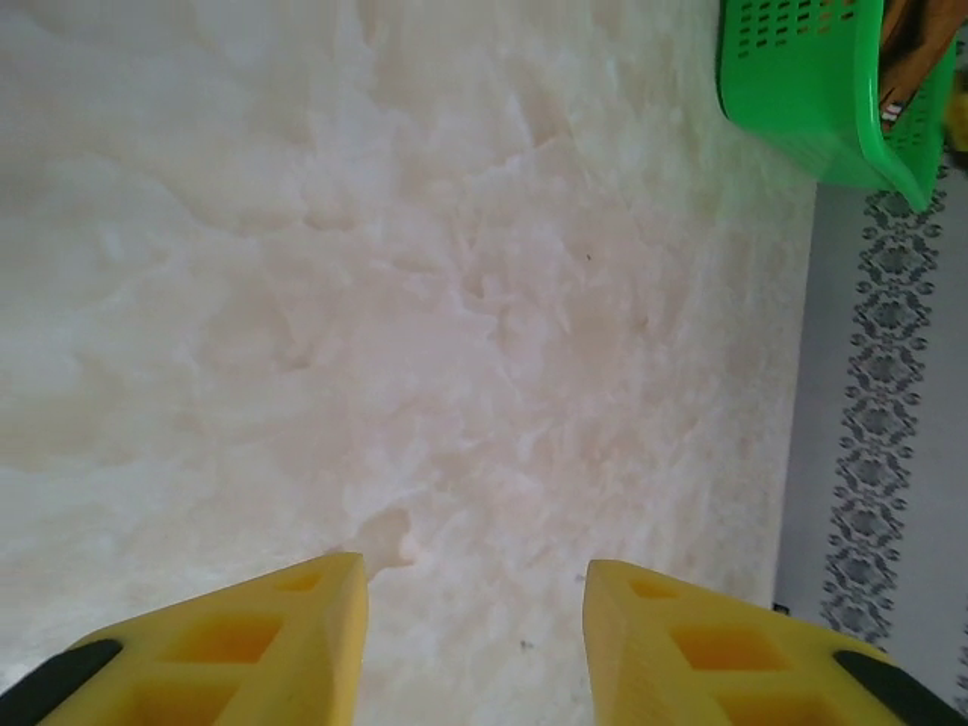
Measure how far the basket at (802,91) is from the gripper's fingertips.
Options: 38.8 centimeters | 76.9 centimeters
38.8 centimeters
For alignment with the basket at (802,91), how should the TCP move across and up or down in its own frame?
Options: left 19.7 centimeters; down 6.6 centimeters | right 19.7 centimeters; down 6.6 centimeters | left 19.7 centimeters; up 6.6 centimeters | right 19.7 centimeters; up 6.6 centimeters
right 19.7 centimeters; up 6.6 centimeters
